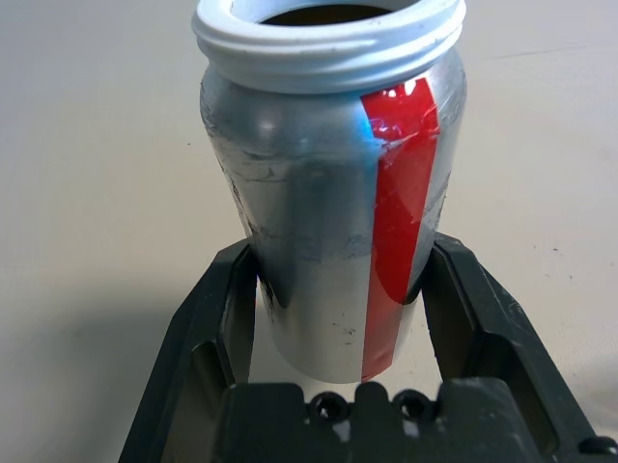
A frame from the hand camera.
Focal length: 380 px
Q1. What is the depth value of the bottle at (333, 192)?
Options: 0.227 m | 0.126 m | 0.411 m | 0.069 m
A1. 0.069 m

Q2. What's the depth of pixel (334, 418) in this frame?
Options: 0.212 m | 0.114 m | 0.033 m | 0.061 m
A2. 0.061 m

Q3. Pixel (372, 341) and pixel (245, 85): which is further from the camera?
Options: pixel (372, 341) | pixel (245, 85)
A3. pixel (372, 341)

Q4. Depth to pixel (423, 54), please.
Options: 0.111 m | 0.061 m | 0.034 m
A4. 0.061 m

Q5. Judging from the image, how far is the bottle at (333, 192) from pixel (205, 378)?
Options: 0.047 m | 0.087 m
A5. 0.047 m

